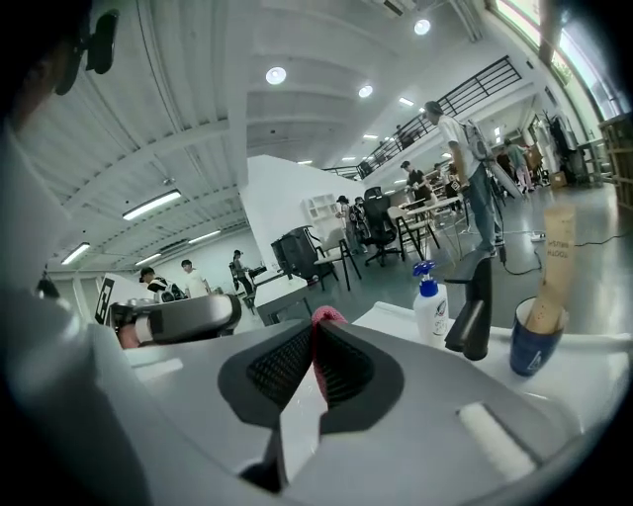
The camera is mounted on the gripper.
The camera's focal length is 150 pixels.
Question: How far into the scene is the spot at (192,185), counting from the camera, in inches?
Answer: 89.8 in.

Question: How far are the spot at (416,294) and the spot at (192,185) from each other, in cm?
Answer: 381.6 cm.

